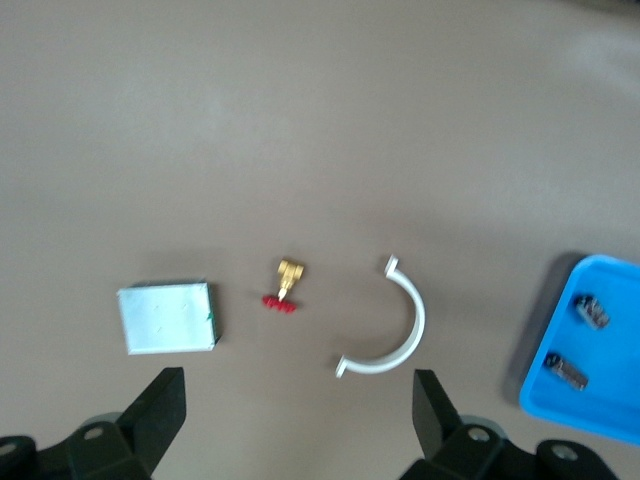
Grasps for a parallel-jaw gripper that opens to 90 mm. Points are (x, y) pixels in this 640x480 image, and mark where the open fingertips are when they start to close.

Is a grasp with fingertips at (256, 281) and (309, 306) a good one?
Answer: Yes

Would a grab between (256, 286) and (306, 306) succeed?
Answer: Yes

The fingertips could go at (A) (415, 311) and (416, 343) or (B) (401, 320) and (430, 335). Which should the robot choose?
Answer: B

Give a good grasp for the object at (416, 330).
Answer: [[397, 332], [424, 342]]

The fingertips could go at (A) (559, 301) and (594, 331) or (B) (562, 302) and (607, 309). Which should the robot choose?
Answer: B

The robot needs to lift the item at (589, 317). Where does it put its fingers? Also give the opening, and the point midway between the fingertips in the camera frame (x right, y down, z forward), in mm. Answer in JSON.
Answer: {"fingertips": [[569, 318], [601, 301]], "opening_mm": 53, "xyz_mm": [396, 99, 580]}

